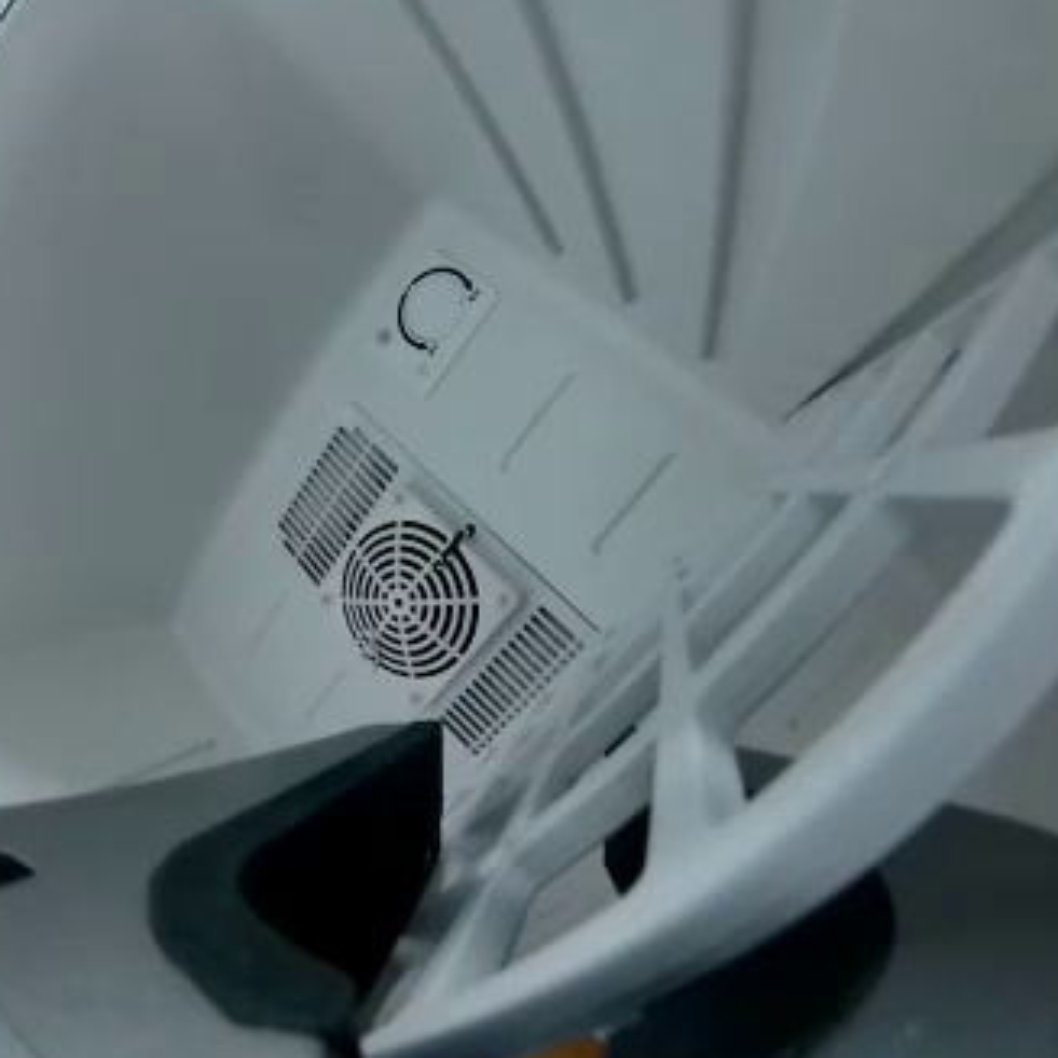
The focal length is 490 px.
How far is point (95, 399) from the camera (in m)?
0.17
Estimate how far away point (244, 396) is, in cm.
24.4
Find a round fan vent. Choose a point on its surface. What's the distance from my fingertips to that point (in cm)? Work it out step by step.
Where the fingertips would meet: at (499, 728), depth ~ 10.7 cm
Round fan vent: at (406, 590), depth ~ 22.9 cm
Forward = object depth - fingertip depth = 22.9 - 10.7 = 12.2 cm
Right of the fingertips ~ -5.2 cm
Down from the fingertips ~ -0.9 cm
Distance = sqrt(forward**2 + right**2 + down**2) = sqrt(12.2**2 + (-5.2)**2 + (-0.9)**2) = 13.3 cm
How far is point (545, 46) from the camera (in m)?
0.07
